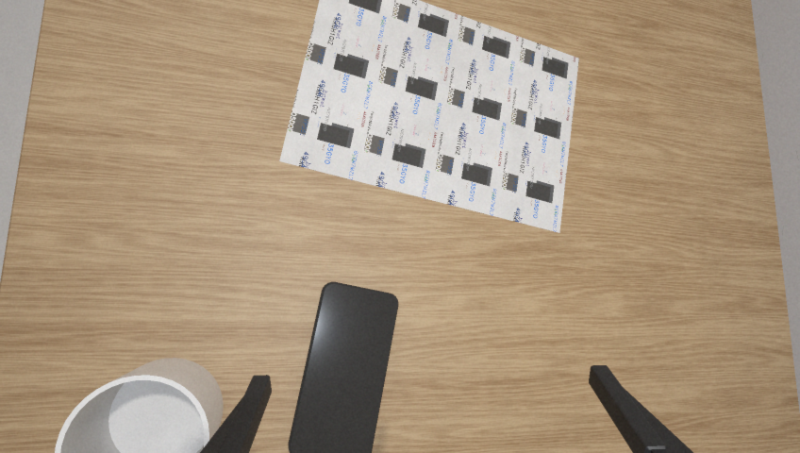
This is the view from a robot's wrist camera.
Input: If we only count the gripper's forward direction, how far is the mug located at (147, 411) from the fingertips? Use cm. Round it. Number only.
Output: 17
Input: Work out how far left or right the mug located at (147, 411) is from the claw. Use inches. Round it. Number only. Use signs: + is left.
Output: +8
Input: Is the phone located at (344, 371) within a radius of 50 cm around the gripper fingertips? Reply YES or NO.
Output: YES.
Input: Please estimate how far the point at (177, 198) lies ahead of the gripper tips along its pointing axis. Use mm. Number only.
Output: 256
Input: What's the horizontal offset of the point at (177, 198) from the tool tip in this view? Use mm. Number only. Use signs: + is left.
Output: +196
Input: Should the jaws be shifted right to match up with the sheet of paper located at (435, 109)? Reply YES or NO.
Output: YES.
